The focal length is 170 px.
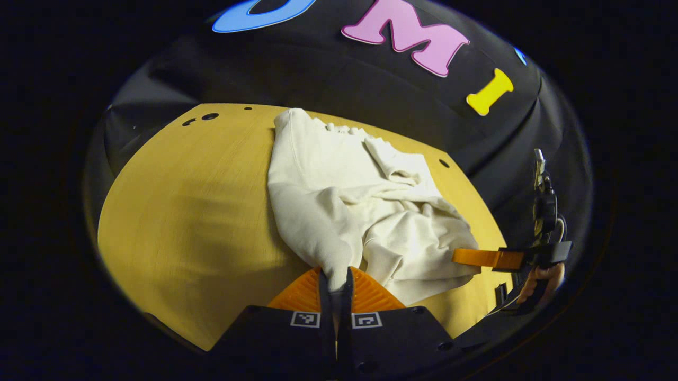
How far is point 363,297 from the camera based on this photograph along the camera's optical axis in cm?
8.7

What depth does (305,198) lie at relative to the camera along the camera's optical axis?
200mm

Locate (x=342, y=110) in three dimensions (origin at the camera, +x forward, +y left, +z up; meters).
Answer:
(0.493, -0.012, 0.309)

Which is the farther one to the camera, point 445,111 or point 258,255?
point 445,111

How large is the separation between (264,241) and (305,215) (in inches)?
2.41

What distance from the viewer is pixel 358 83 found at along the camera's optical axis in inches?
15.36

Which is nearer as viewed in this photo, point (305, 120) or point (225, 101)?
point (305, 120)

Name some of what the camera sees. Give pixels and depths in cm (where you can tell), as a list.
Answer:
- wooden table (186, 211)
- cream garment (339, 211): 18.7 cm

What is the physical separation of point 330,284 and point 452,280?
176 mm

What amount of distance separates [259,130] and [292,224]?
29.2 cm

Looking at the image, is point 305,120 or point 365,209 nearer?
point 365,209

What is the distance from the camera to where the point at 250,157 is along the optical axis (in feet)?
0.867

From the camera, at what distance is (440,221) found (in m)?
0.238

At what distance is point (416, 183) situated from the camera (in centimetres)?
31.6

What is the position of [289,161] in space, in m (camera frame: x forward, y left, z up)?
(0.248, 0.075, 0.057)

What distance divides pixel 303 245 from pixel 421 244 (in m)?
0.154

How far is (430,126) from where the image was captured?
0.531m

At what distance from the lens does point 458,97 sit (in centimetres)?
38.2
